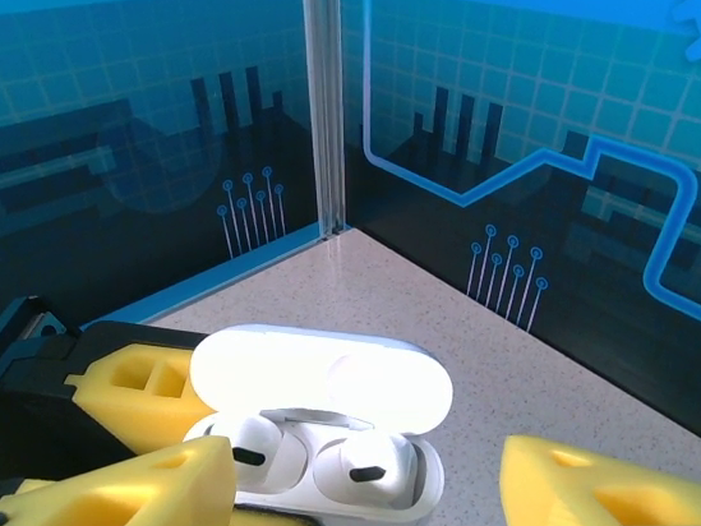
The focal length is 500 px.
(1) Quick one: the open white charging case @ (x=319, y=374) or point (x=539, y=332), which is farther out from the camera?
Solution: point (x=539, y=332)
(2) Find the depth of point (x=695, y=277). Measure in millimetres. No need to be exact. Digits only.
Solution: 508
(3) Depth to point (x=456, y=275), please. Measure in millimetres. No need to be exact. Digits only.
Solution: 787
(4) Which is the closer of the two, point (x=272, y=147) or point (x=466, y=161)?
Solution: point (x=466, y=161)
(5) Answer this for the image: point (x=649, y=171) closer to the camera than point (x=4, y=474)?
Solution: No.
